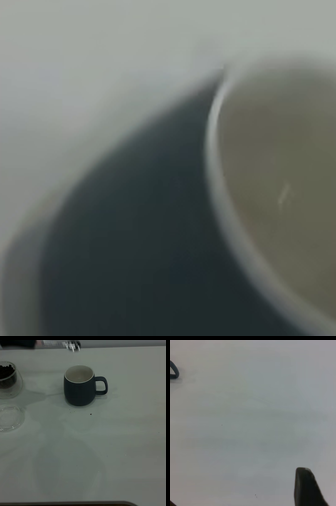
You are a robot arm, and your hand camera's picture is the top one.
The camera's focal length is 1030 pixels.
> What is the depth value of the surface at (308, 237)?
274 mm
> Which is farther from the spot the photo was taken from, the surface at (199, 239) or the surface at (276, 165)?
The surface at (276, 165)
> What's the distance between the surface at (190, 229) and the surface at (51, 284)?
63 mm
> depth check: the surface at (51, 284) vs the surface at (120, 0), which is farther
The surface at (120, 0)
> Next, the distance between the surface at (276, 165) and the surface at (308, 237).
21 mm
